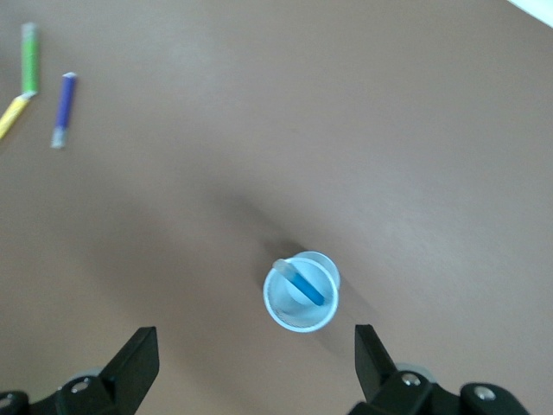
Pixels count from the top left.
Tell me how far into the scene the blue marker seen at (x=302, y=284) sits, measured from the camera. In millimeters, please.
433 mm
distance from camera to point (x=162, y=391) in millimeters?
541 mm
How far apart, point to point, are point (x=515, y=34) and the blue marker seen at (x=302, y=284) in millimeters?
439 mm
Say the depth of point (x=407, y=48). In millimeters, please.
475 mm
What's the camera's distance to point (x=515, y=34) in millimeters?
444 mm
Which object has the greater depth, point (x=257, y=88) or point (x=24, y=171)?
point (x=24, y=171)
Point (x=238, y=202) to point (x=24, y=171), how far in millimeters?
427 mm
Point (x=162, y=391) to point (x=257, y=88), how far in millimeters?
510 mm
